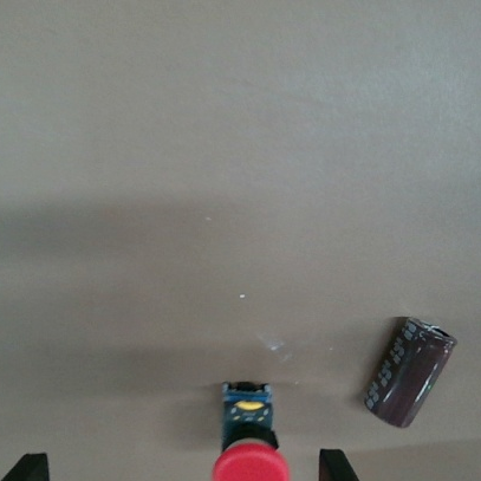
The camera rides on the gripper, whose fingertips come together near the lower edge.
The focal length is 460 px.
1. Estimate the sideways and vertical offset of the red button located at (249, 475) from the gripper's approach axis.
You'd move 1.1 inches to the right and 1.4 inches down.
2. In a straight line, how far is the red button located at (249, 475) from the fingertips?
Around 2.9 inches, I'd say.
